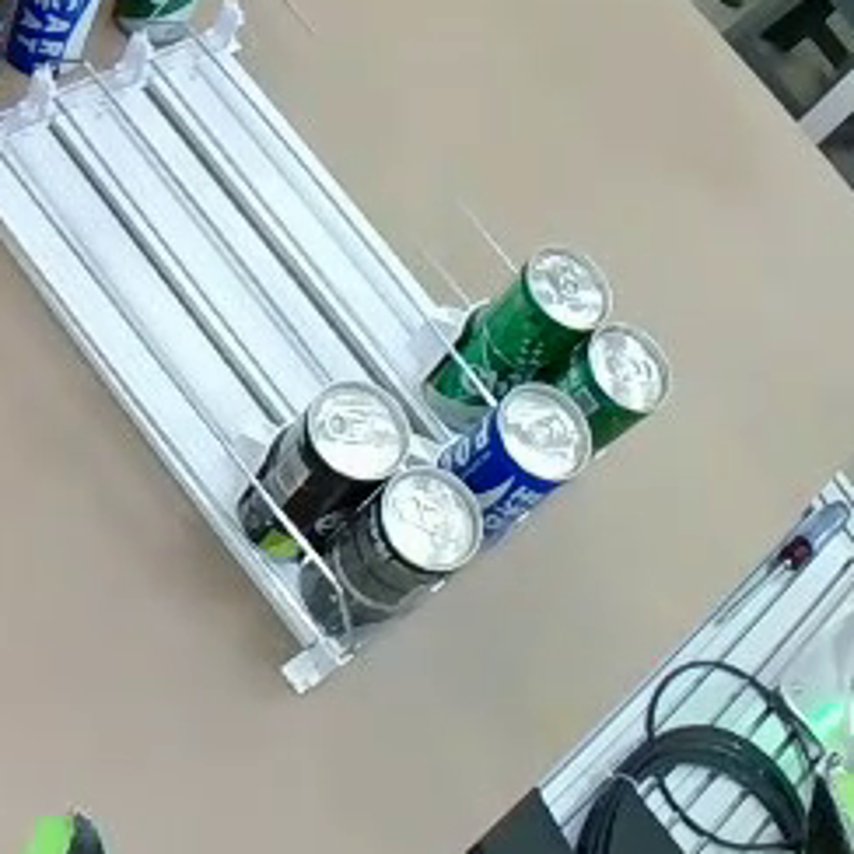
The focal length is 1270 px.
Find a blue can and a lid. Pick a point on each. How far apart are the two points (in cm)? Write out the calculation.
Blue can: pixel (530, 442), depth ≈ 60.4 cm
Lid: pixel (358, 432), depth ≈ 58.7 cm
Difference in the image plane ≈ 8.2 cm
Depth difference = 60.4 − 58.7 = 1.7 cm
Straight-line distance = √(difference in the image plane² + depth difference²) = √(8.2² + 1.7²) = 8.4 cm
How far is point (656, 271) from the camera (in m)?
0.901
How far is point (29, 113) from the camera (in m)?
0.727
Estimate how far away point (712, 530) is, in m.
0.821
